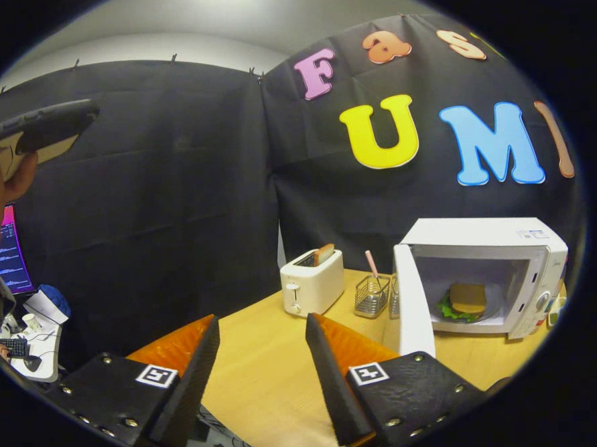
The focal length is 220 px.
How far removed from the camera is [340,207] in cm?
89.3

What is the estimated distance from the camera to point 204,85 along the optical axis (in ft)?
2.550

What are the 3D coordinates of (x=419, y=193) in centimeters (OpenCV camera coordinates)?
(41.3, -12.0, 66.1)

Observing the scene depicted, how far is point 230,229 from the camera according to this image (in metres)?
0.871

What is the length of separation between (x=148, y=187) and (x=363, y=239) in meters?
0.841

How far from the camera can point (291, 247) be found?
109.7cm

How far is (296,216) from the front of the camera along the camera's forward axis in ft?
3.397

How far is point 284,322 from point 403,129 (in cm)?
79.8

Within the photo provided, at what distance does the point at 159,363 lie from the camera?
0.208ft

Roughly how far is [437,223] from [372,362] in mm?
519

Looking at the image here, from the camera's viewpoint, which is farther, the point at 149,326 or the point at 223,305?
the point at 223,305

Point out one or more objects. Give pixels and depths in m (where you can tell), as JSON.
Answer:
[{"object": "white microwave", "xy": [490, 232]}, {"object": "white toaster", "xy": [311, 282], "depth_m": 0.497}, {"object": "wooden table", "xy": [264, 377], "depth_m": 0.316}, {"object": "wire basket", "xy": [371, 296]}]

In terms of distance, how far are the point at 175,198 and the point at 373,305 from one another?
76.4 centimetres

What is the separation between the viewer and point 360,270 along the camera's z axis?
87.0 centimetres

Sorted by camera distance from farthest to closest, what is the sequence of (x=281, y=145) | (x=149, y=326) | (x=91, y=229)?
(x=281, y=145) → (x=149, y=326) → (x=91, y=229)

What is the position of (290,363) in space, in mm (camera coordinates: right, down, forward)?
(-4, 322, 359)

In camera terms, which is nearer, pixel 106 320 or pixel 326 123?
pixel 106 320

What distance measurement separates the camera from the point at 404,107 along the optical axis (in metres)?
0.611
